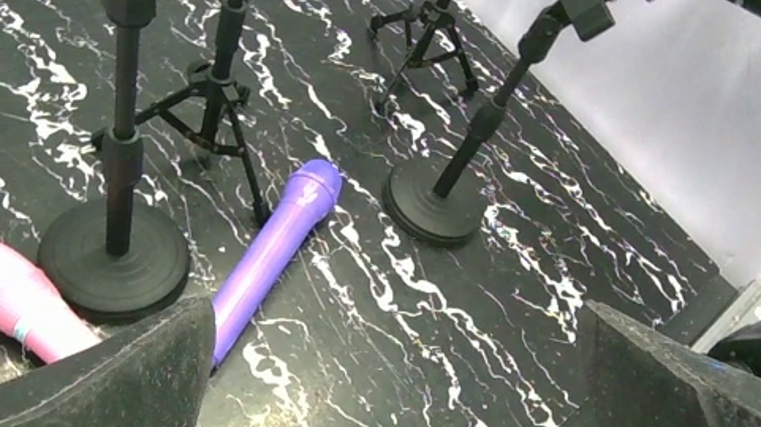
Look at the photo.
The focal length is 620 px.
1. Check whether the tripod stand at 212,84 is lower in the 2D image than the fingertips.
no
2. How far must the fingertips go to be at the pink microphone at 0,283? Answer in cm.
36.7 cm
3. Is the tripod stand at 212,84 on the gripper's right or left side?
left
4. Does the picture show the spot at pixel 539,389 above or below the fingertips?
below
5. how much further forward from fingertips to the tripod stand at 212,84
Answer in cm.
34.0 cm
